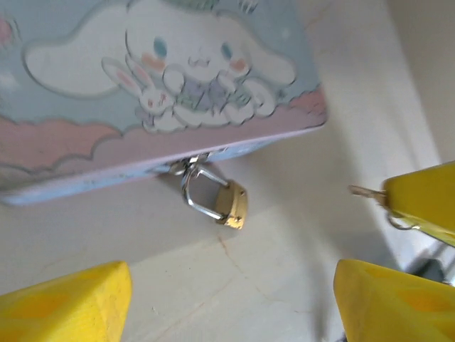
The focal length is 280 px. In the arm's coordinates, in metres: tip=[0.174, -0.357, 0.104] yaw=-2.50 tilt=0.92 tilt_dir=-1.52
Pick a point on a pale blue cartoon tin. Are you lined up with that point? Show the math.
Pale blue cartoon tin: pixel (86, 106)
Spot straight below the gripper: (143, 265)
Offset right in the picture ≈ -0.048 m
Offset up in the picture ≈ 0.056 m
Picture right, in the arm's axes = (cos(yaw), sin(yaw)) = (cos(-2.50), sin(-2.50)) = (-0.801, -0.598)
Picture up, in the arm's axes = (-sin(yaw), cos(yaw)) = (0.598, -0.801)
Move = offset right × picture right + offset up × picture up = -0.048 × (-0.801, -0.598) + 0.056 × (0.598, -0.801) = (0.072, -0.016) m
Target = tip + move = (0.174, -0.357) + (0.072, -0.016) = (0.246, -0.373) m
Distance to move = √(0.072² + (-0.016)²) = 0.074 m
Lined up (within 0.02 m)? 0.074 ≥ 0.02, so no
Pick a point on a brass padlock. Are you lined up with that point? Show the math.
Brass padlock: pixel (232, 204)
Spot straight below the gripper: (143, 265)
Offset right in the picture ≈ 0.048 m
Offset up in the picture ≈ 0.037 m
Picture right, in the arm's axes = (cos(yaw), sin(yaw)) = (cos(-2.50), sin(-2.50)) = (-0.801, -0.598)
Picture up, in the arm's axes = (-sin(yaw), cos(yaw)) = (0.598, -0.801)
Move = offset right × picture right + offset up × picture up = 0.048 × (-0.801, -0.598) + 0.037 × (0.598, -0.801) = (-0.016, -0.058) m
Target = tip + move = (0.174, -0.357) + (-0.016, -0.058) = (0.158, -0.415) m
Distance to move = √((-0.016)² + (-0.058)²) = 0.060 m
Lined up (within 0.02 m)? 0.060 ≥ 0.02, so no
